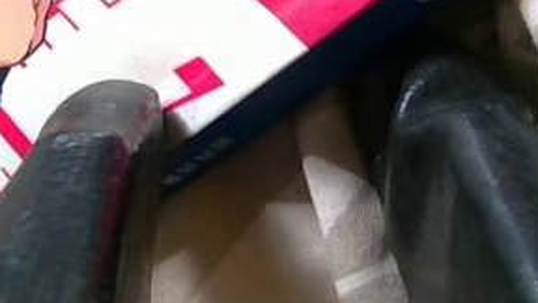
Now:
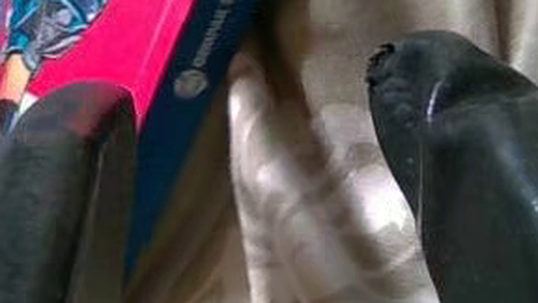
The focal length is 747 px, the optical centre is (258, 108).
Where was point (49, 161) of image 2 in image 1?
on the gripper
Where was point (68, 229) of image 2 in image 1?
on the gripper
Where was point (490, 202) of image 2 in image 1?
on the gripper
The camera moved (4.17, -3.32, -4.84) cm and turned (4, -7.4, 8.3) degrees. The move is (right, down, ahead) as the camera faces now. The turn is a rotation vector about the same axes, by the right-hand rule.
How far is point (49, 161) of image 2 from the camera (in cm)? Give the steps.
Match in image 1: it moves with the camera, so can't triangulate
Depth ≈ 6.9 cm
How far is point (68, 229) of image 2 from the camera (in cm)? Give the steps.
Match in image 1: it moves with the camera, so can't triangulate
Depth ≈ 6.2 cm
